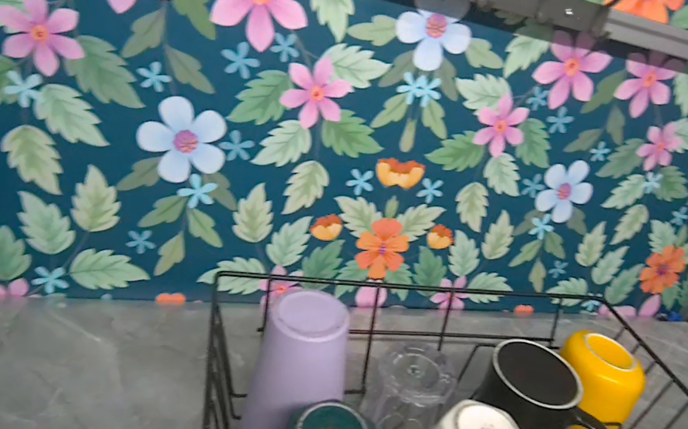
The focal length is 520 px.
> How far is the spot at pixel (411, 15) from where the picture was taken? Answer in millimetres.
563
> Which of the spot at pixel (179, 44) and the spot at pixel (568, 61) is at the front, depth-wise?
spot at pixel (179, 44)
> In this picture, how far from the camera is the spot at pixel (670, 23)? Answer in millimetres.
613
